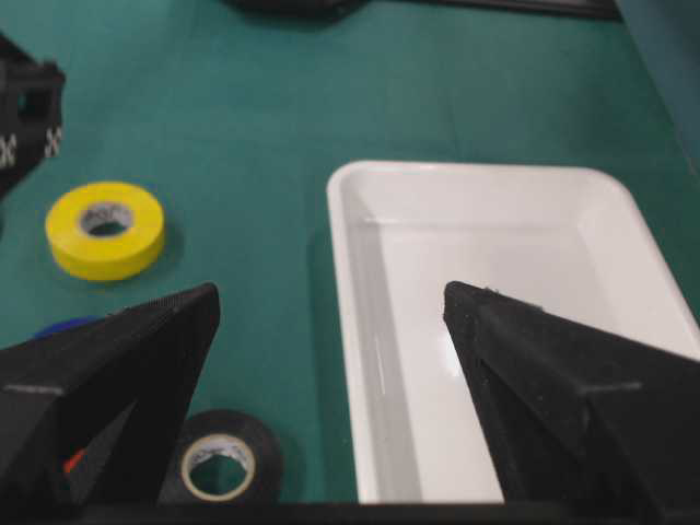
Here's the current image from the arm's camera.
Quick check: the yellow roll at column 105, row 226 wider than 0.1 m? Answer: no
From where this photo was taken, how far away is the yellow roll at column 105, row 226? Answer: Looking through the camera, the yellow roll at column 105, row 226 is about 0.476 m away.
